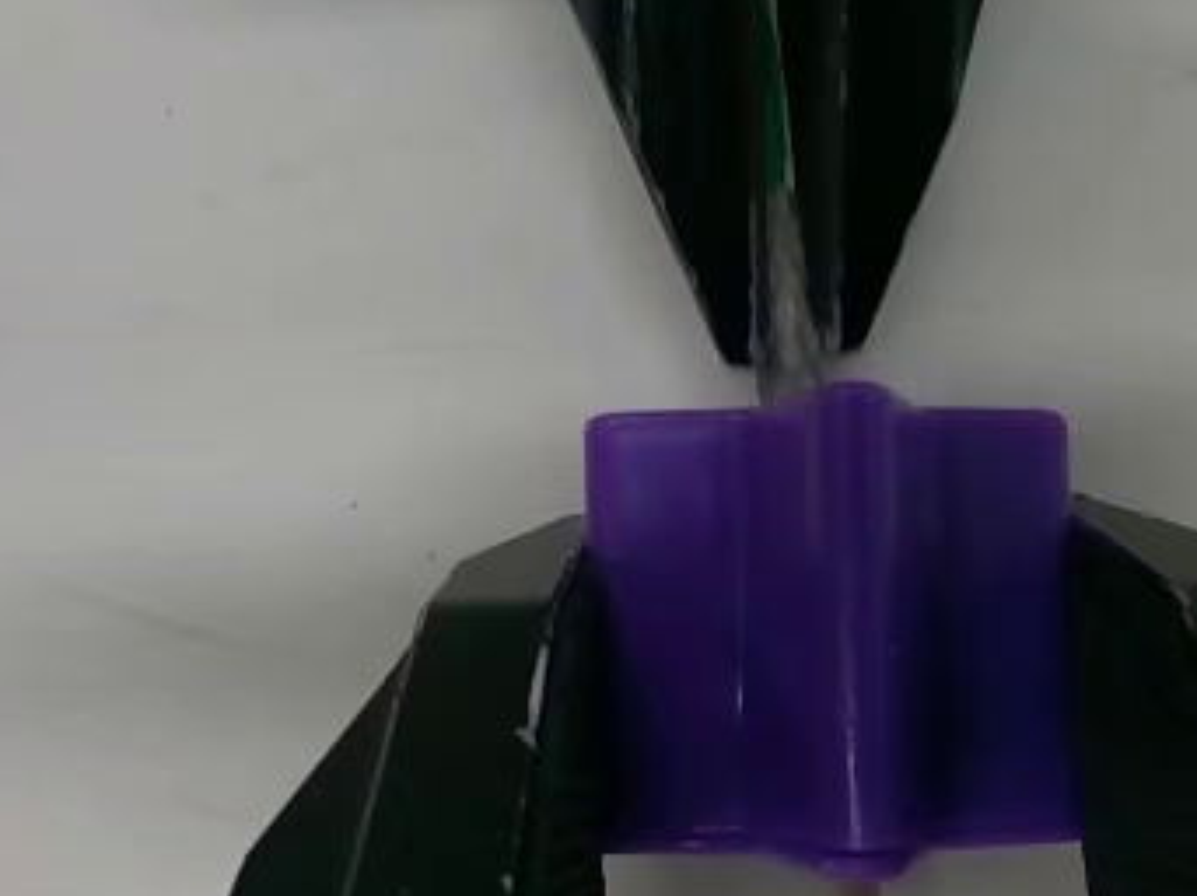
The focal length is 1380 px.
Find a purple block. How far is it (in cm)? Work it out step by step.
Pixel: (827, 565)
Edges: (823, 391), (840, 873)
Apparent size = √((840 - 823)² + (873 - 391)²) = 482 px
Physical size ≈ 2.8 cm
Depth = focal length · physical size / apparent size = 1380 · 2.8 / 482 = 8.0 cm
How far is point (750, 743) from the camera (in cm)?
8.4
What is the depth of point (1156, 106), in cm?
11.4
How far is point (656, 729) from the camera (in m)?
0.085
